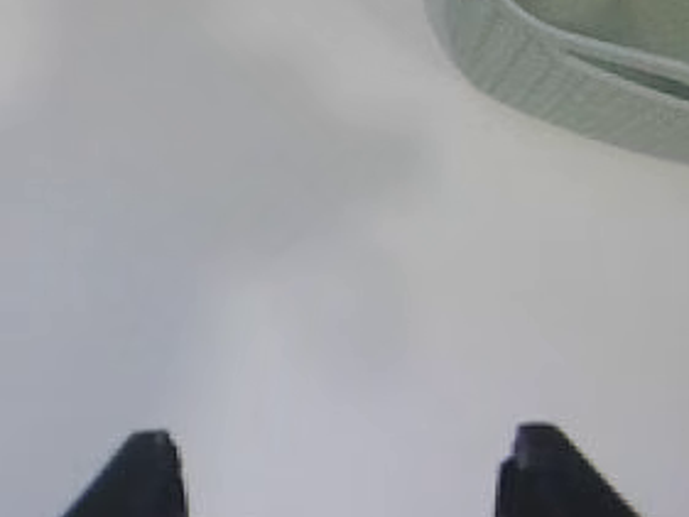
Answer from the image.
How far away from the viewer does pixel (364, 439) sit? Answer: 15.8 in
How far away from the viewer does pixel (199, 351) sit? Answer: 15.8 in
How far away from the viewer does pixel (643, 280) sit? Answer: 16.8 in
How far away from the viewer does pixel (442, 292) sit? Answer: 16.4 in
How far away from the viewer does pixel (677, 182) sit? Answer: 17.2 in
